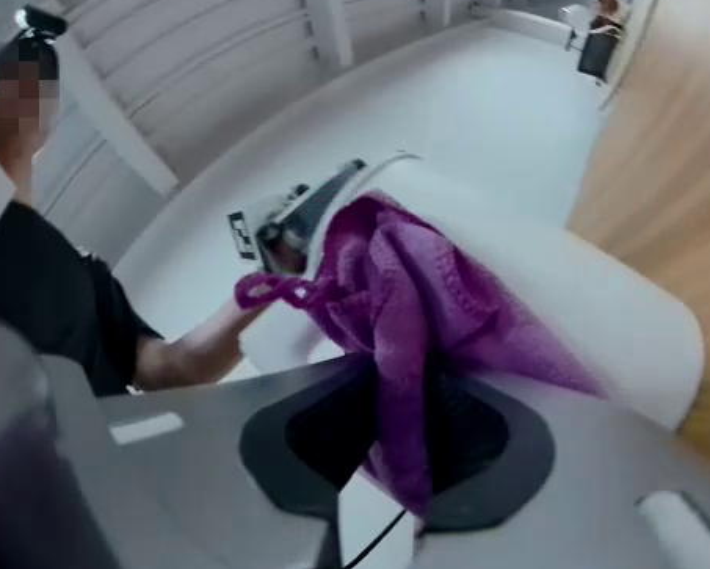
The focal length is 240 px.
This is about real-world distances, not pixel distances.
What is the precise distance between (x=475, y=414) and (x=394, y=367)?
3.4 centimetres

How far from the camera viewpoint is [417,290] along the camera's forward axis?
9.8 cm

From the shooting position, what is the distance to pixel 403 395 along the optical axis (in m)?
0.090

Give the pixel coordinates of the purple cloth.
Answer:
(416, 286)

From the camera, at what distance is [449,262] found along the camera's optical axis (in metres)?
0.091

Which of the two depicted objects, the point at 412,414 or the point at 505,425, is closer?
the point at 505,425

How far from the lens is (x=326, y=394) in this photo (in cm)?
7.4

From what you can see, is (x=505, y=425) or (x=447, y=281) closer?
(x=505, y=425)

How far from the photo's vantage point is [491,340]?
9.4 cm

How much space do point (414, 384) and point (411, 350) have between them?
0.045 feet

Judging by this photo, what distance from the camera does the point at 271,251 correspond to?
0.305 m

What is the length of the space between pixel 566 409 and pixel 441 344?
0.054 m

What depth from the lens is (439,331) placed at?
0.316ft

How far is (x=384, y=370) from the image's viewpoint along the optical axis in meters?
0.092

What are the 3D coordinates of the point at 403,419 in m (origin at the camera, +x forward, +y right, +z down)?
(0.091, 0.017, 0.055)

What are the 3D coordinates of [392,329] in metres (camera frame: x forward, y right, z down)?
(0.094, 0.014, 0.018)
